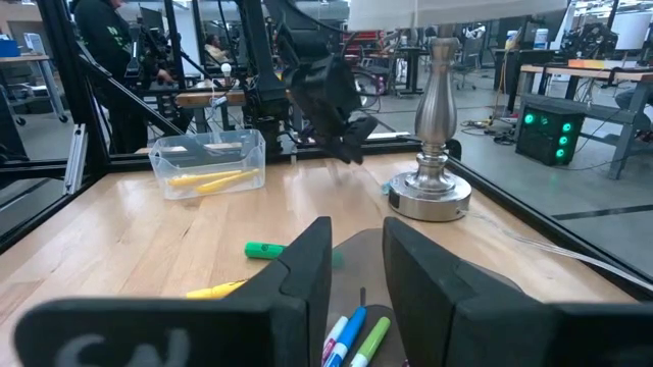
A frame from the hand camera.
In this image, the depth of point (561, 86) is roughly 12.2 feet.
Looking through the camera, point (581, 162) is about 10.2 feet away.
In this photo, of point (484, 154) and point (148, 294), the more distant one is point (484, 154).
